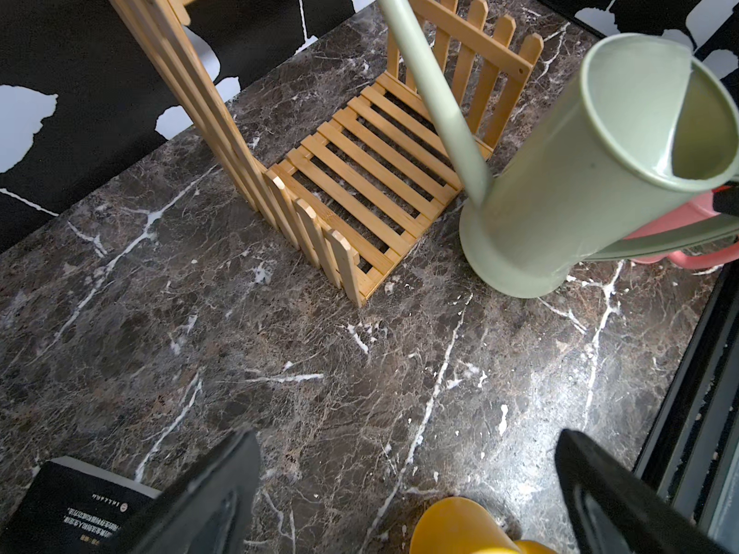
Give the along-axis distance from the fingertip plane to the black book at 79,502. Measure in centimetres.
That'd be 10.2 centimetres.
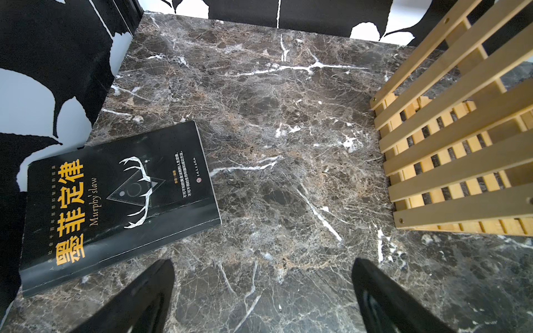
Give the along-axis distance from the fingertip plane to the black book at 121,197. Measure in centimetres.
That'd be 12.7 centimetres.
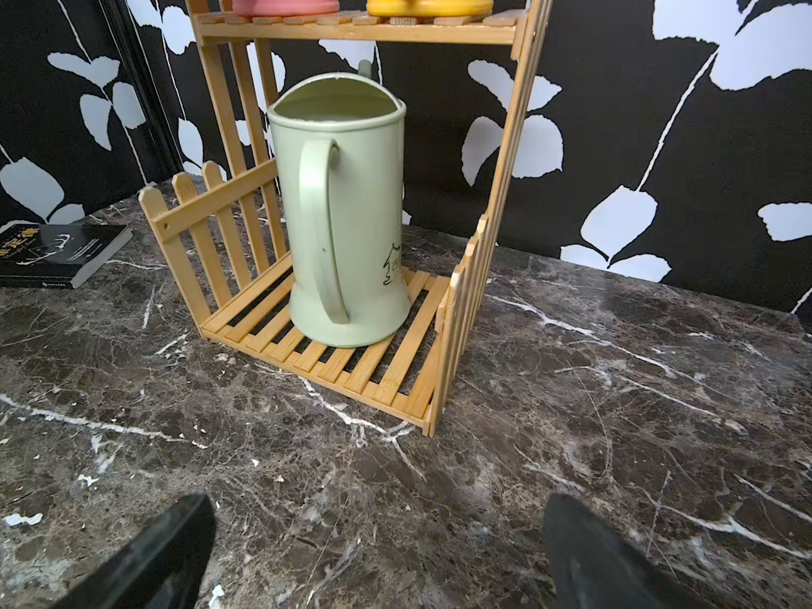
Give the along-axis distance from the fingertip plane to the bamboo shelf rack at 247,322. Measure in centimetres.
That'd be 29.0 centimetres.
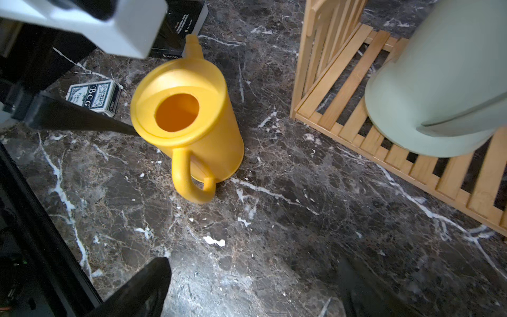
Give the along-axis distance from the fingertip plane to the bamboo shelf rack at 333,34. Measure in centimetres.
That'd be 20.2 centimetres.
